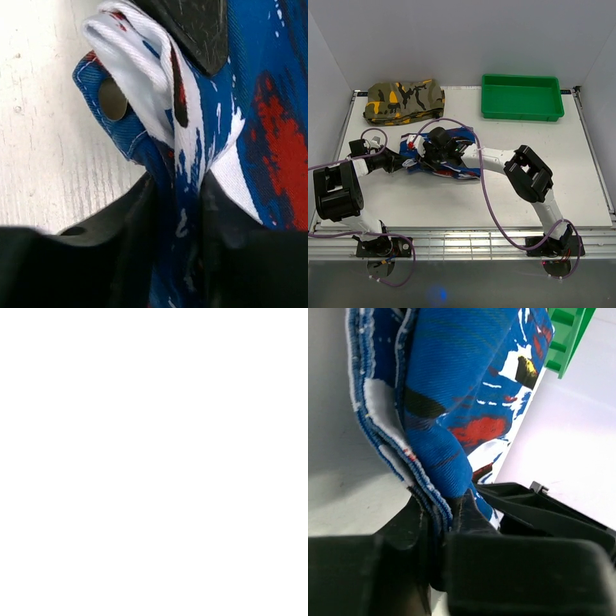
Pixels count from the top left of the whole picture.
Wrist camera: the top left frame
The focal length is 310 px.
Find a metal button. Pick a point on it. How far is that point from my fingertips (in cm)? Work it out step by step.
Where the fingertips would meet: pixel (180, 176), depth ≈ 14.9 cm
Metal button: pixel (113, 99), depth ≈ 12.4 cm
Forward = object depth - fingertip depth = 12.4 - 14.9 = -2.5 cm
Right of the fingertips ≈ -2.6 cm
Down from the fingertips ≈ -3.4 cm
Distance = √(forward² + right² + down²) = √((-2.5)² + (-2.6)² + (-3.4)²) = 5.0 cm
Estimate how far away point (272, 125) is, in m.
0.158
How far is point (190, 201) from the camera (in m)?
0.115
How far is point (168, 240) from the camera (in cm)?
11.9
